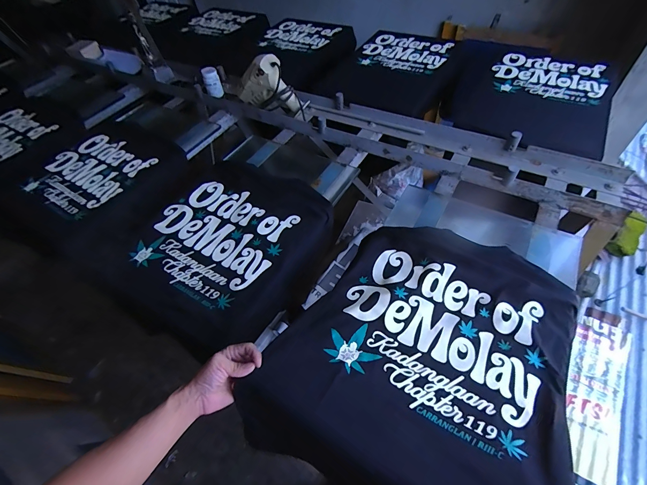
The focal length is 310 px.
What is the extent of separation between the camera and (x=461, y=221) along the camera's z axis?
0.78 m

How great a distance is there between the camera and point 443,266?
66.1cm

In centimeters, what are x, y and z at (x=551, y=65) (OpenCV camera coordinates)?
(89.2, -69.4, 122.6)

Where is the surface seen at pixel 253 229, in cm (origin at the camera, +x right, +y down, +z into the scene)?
(-17.9, -3.2, 79.7)

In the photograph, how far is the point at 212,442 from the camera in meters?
1.31

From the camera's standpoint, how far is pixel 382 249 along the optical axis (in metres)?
0.72

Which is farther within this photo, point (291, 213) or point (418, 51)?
point (418, 51)

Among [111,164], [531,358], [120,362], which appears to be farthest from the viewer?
[120,362]

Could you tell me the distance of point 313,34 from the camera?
1.66 m

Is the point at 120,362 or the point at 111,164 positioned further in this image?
the point at 120,362

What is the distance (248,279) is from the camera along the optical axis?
0.71 metres

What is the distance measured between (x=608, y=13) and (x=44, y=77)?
123.80 inches

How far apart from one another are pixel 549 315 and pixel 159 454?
690 millimetres

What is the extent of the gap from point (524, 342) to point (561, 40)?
6.717 feet

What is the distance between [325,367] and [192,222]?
1.782 ft

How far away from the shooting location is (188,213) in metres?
0.86

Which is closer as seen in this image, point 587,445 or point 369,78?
point 369,78

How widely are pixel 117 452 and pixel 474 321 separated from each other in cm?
59.2

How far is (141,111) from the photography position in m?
1.36

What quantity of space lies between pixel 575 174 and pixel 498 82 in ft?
1.77

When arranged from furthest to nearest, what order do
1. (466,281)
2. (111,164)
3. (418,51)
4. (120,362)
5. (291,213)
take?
(120,362) → (418,51) → (111,164) → (291,213) → (466,281)

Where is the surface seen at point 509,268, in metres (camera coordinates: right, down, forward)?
(0.387, 0.055, 0.655)

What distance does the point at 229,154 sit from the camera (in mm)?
1037
